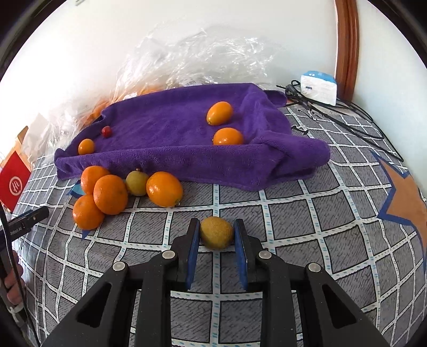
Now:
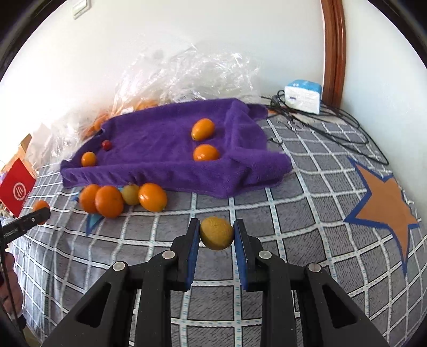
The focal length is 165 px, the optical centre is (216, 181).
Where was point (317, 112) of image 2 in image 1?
[334, 104]
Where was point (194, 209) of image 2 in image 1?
[218, 205]
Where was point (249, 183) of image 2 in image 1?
[283, 173]
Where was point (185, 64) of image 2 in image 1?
[194, 49]
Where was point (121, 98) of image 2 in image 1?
[124, 84]
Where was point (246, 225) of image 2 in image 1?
[282, 222]
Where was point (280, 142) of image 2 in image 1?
[305, 130]
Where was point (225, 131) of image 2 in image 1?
[245, 117]
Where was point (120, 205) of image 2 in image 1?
[124, 200]
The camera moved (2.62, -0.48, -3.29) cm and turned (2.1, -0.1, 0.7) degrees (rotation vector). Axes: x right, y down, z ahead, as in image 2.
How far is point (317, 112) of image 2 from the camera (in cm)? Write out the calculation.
Same point in image 1: (334, 104)
Lens distortion: too large to triangulate
Depth by eye ≈ 30.9 cm
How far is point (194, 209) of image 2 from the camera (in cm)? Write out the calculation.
Same point in image 1: (218, 205)
Lens distortion: small
Corrected for the turn = (218, 205) rotated by (-2.1, 0.1, -0.7) degrees = (219, 211)
Shift in x = 219 - 194 = 25 px
Pixels from centre = 219 - 216 = 3 px
Depth = (focal length × move right - pixels from centre × move ahead) / shift = (165 × 2.62 - 3 × (-3.29)) / 25 = (432.3 - (-9.87)) / 25 = 442.17 / 25 = 17.7 cm
